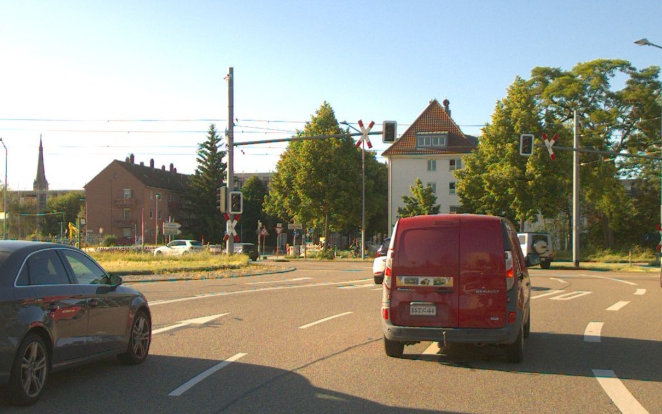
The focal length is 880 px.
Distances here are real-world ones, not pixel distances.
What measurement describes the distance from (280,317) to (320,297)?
15.6 feet

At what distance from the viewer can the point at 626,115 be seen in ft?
200

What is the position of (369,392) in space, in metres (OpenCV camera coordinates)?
(0.38, 1.76, 8.75)

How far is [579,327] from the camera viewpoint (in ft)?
49.4

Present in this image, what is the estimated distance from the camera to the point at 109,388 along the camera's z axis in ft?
28.8

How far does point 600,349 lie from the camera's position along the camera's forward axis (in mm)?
12280

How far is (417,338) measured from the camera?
10.4m

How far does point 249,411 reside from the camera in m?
7.78

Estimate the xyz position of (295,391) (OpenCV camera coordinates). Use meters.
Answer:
(-0.36, 1.74, 8.71)

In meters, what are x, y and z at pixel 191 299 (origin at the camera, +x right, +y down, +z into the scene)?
(-3.04, 1.92, 19.12)

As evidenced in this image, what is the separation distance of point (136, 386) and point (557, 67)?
60.7 meters

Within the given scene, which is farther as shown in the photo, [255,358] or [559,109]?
[559,109]

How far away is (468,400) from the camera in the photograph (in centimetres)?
845

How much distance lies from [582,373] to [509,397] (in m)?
1.87

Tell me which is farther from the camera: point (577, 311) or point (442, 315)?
point (577, 311)

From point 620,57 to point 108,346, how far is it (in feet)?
197

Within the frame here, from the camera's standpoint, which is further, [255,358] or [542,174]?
[542,174]

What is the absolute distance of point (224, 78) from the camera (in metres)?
41.2

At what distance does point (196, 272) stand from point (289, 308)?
1235 cm

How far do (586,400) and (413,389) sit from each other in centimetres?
167

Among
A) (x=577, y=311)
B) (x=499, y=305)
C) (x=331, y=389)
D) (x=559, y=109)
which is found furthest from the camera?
(x=559, y=109)

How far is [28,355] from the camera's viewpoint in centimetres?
768

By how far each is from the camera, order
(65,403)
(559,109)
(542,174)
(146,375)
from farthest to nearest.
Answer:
(559,109) → (542,174) → (146,375) → (65,403)
